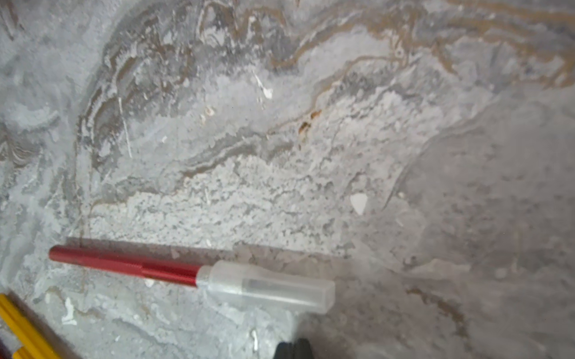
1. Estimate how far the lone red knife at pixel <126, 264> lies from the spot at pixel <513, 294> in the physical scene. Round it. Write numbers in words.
fourteen centimetres
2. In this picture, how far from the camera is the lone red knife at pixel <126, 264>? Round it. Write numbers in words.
thirteen centimetres
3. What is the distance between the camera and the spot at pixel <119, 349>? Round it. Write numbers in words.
fourteen centimetres
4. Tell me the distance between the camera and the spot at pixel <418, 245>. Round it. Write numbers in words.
eight centimetres
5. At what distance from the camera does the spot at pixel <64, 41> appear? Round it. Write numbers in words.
sixteen centimetres
